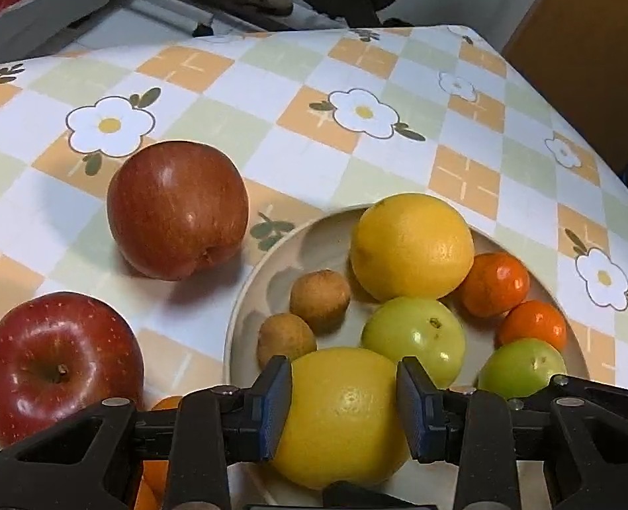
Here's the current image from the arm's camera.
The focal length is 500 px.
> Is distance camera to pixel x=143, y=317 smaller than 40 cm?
yes
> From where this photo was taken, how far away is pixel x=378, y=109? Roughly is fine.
36 cm
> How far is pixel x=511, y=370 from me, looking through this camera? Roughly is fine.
22 cm
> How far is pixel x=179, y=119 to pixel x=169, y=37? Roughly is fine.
97 cm
